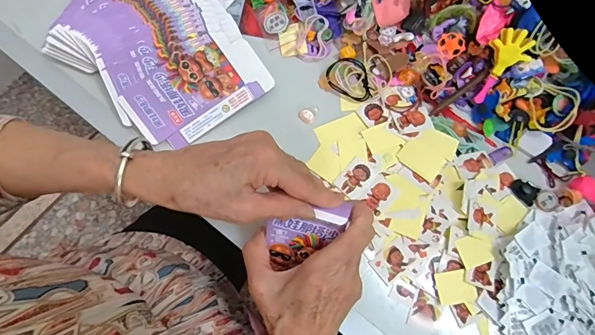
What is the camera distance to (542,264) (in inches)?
14.12

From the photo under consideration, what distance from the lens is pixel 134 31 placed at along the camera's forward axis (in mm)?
395

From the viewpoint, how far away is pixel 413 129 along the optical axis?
0.409m

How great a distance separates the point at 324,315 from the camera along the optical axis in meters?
0.293

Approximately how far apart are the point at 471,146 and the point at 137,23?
1.289 feet

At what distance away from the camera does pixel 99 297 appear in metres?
0.254

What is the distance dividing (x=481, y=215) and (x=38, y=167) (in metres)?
0.390

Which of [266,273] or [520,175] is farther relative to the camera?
[520,175]

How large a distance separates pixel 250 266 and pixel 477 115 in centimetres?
30.7

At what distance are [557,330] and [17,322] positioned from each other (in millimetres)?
427

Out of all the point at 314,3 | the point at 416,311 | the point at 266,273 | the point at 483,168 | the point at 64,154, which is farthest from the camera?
the point at 314,3

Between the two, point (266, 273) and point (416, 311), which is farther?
point (416, 311)

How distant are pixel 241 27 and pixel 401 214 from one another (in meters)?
0.292

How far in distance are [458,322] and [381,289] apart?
0.080 metres

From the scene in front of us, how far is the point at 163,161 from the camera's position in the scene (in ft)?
0.814

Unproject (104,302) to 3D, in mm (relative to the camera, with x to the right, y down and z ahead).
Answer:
(-133, 93, 254)

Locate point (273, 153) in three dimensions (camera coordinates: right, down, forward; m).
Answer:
(-0.017, -0.010, 0.259)

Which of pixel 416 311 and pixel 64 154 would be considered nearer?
pixel 64 154

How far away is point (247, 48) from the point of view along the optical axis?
412 millimetres

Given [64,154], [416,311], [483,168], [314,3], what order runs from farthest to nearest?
[314,3] > [483,168] > [416,311] > [64,154]

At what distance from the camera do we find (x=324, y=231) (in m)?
0.305

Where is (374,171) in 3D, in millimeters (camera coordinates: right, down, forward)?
(83, 5, 393)

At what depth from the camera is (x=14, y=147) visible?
0.257 metres
